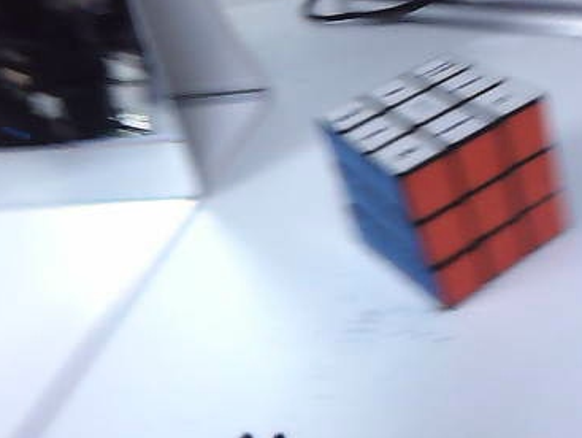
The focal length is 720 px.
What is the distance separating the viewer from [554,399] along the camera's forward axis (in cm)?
20.4

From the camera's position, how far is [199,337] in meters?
0.272

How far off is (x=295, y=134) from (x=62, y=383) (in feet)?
0.552

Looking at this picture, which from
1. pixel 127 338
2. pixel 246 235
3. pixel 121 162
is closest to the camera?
pixel 127 338

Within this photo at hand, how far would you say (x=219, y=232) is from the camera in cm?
32.4

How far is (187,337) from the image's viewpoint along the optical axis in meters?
0.274

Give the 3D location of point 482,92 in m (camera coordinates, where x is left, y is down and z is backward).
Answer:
(-0.064, -0.042, -0.235)

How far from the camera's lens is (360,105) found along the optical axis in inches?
9.99

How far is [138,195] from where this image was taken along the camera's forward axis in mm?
365

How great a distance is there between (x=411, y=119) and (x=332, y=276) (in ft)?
0.237

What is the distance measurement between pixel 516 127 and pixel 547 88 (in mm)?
132

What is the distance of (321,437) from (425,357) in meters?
0.041

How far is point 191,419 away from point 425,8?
300mm

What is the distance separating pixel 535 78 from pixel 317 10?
214mm

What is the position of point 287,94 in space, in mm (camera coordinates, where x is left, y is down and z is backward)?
(2, -73, -419)

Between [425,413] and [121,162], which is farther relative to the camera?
[121,162]

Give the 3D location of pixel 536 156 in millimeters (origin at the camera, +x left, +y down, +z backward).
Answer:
(-80, -20, -230)

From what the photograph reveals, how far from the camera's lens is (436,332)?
0.237 m

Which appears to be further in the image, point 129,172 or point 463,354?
point 129,172

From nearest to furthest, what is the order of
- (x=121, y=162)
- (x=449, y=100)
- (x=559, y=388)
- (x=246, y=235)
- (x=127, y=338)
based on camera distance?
(x=559, y=388)
(x=449, y=100)
(x=127, y=338)
(x=246, y=235)
(x=121, y=162)

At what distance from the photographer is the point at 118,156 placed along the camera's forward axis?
1.165 feet

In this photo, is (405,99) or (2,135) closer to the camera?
(405,99)

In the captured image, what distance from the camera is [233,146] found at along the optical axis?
1.262 feet
